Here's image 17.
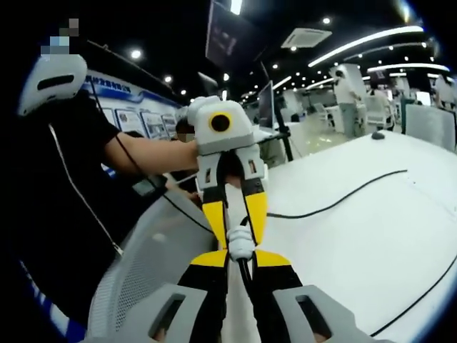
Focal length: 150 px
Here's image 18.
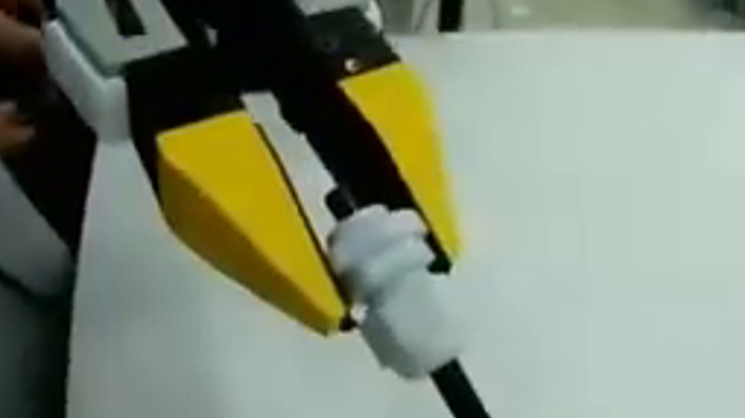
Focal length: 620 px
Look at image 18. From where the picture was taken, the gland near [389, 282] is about four inches away.
